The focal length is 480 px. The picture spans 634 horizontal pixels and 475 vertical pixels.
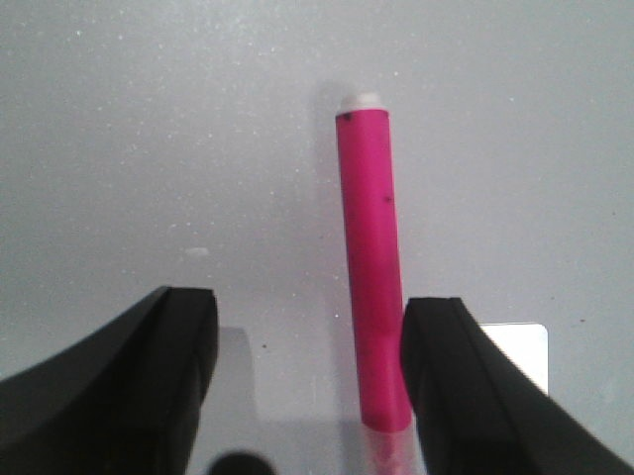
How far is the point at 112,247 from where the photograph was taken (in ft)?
0.49

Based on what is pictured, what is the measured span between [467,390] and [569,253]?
0.10 meters

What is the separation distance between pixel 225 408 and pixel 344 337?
4.3 cm

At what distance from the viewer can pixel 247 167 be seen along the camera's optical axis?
151mm

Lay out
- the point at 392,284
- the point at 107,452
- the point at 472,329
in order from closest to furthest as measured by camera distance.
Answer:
the point at 107,452 → the point at 472,329 → the point at 392,284

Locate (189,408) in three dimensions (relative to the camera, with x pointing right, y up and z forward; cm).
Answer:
(-2.4, -3.6, 9.0)

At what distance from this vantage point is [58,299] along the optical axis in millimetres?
149

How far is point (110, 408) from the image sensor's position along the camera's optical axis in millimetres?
76

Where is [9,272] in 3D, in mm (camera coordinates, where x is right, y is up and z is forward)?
(-93, -17, 147)

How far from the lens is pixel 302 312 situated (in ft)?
0.50

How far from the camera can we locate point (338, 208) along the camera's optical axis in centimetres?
15.3

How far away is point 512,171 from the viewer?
15.6 centimetres

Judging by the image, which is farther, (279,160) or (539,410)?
(279,160)

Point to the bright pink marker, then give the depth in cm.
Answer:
(371,268), 14.0 cm

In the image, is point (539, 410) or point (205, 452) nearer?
point (539, 410)

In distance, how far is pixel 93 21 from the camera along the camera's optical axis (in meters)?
0.15

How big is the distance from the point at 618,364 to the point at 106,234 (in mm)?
168

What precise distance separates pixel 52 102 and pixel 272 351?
3.98 inches
